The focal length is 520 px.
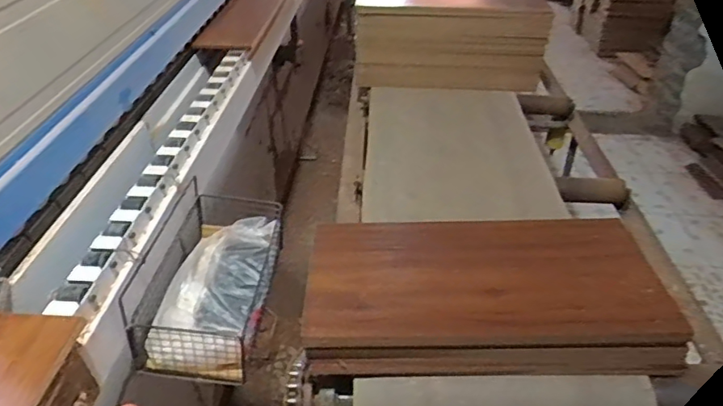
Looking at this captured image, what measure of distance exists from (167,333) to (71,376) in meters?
0.115

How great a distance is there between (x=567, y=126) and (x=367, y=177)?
28.86 inches

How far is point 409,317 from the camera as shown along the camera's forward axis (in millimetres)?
696

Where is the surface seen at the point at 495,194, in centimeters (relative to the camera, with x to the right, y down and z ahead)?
(30.7, -1.8, 118.7)

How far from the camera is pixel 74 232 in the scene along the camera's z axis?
0.779 metres

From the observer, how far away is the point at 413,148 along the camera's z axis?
1264 mm

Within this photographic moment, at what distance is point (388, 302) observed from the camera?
0.717 metres

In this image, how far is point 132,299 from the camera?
612 mm

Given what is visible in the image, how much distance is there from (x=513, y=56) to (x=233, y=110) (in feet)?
2.785

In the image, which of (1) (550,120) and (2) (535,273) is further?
(1) (550,120)

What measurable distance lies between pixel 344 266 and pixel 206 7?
77.8cm

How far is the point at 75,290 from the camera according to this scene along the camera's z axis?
1.734 feet

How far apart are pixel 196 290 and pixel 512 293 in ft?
1.449

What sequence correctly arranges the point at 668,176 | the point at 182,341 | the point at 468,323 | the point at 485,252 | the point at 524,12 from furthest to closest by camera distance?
the point at 668,176 → the point at 524,12 → the point at 485,252 → the point at 468,323 → the point at 182,341

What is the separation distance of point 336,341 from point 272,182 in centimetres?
126.9

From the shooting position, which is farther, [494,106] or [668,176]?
[668,176]

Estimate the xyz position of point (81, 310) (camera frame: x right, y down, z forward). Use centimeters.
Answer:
(-28.1, 10.8, 52.3)

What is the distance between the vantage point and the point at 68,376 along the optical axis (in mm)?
487

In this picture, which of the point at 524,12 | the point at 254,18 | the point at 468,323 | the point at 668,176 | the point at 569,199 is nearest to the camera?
the point at 468,323

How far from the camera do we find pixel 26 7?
68.1 cm

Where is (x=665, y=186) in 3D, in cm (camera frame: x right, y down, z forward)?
(146.1, -8.1, 249.2)

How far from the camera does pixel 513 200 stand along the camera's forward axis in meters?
1.173

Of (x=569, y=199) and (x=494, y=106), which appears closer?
(x=569, y=199)
